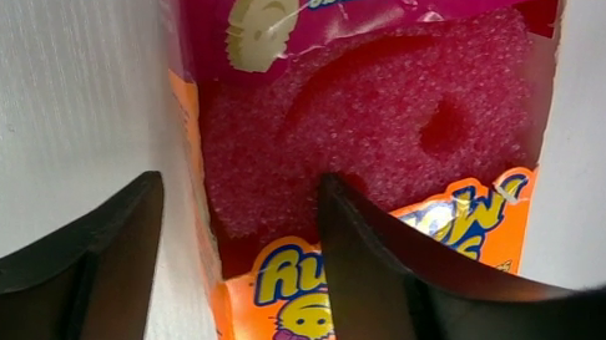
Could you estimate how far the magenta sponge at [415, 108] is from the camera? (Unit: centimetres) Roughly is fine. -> 13 cm.
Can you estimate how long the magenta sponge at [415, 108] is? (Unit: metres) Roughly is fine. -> My estimate is 0.09 m.
